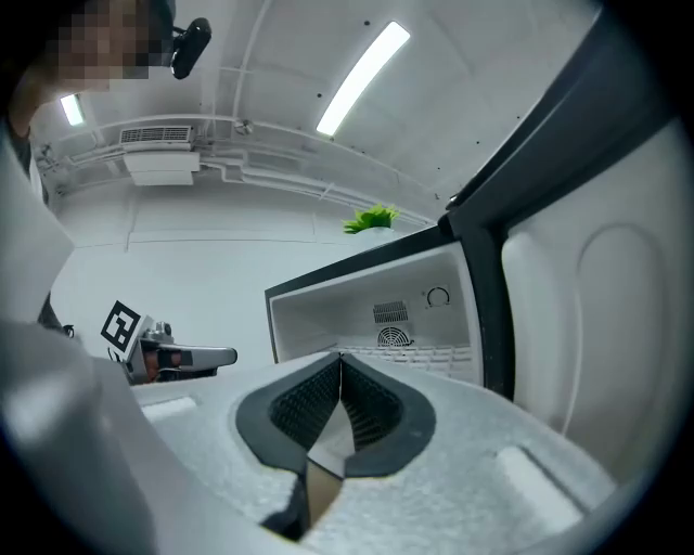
Check if the spot at pixel <486, 216> is closer to camera than the spot at pixel <247, 309>. True or false?
True.
How far away from the viewer does the spot at pixel <454, 288> sit (centimeters)?
29.7
Which is nearest the camera out of the spot at pixel <247, 276> and the spot at pixel <365, 227>?
spot at pixel <365, 227>
Check which of the spot at pixel <436, 236> and the spot at pixel <243, 169> is farther from the camera.
spot at pixel <243, 169>
How distant is the spot at pixel <436, 236> from the spot at pixel <454, 288> (centimeters)?
21.1
